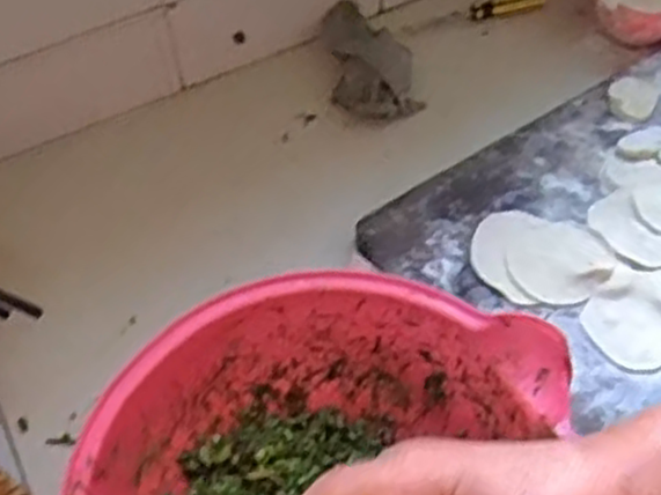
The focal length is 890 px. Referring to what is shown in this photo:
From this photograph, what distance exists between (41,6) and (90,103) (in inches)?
4.44

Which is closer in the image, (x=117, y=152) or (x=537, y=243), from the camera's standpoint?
(x=537, y=243)

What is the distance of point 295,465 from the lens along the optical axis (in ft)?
1.80

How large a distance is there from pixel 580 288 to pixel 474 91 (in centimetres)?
23.3

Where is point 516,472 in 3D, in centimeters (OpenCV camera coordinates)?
(6.5, 7.9, 30.8)

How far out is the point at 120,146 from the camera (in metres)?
0.75

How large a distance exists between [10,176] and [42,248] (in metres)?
0.09

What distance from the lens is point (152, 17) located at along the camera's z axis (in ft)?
2.32

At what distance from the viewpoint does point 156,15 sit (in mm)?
706

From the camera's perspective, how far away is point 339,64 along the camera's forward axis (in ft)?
2.52

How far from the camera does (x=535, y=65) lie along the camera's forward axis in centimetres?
82.5

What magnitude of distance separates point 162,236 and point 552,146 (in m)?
0.32

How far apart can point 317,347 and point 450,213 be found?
159mm

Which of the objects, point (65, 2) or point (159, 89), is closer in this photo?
point (65, 2)

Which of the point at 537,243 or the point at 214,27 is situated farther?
the point at 214,27

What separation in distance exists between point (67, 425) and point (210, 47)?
33.1 centimetres

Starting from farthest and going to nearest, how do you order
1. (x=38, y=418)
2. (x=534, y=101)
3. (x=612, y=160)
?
(x=534, y=101) > (x=612, y=160) > (x=38, y=418)

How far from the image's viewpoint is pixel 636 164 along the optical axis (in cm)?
69.1

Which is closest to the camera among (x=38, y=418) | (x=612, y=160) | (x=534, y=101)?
(x=38, y=418)

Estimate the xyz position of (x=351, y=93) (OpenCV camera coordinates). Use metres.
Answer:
(0.018, -0.128, 0.751)

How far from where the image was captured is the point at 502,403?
0.56 m

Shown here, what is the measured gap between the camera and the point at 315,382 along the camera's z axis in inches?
23.93

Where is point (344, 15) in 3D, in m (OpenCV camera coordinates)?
(0.012, -0.198, 0.774)
